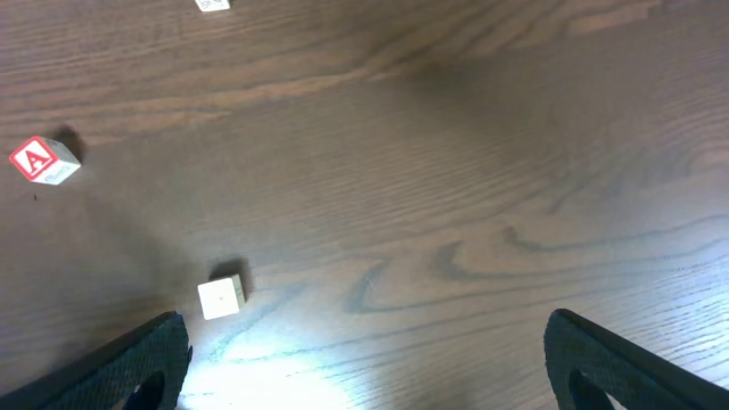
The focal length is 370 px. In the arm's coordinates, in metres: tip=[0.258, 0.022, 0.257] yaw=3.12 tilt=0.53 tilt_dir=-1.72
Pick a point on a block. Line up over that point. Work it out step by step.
Block: at (43, 160)
Where the gripper would land: (342, 266)
Gap right in the image ~ -0.260 m
Gap up in the image ~ 0.092 m
Image right, in the arm's axes = (cos(yaw), sin(yaw)) = (cos(3.12), sin(3.12)) = (-1.000, 0.022)
Image up, in the arm's axes = (-sin(yaw), cos(yaw)) = (-0.022, -1.000)
Move = gap right * image right + gap up * image up = -0.260 * (-1.000, 0.022) + 0.092 * (-0.022, -1.000) = (0.258, -0.098) m
New position = tip + move = (0.258, 0.022) + (0.258, -0.098) = (0.516, -0.076) m
Distance to move = sqrt(0.258**2 + (-0.098)**2) = 0.276 m
Lined up before the move (within 0.02 m)? 0.276 >= 0.02, so no
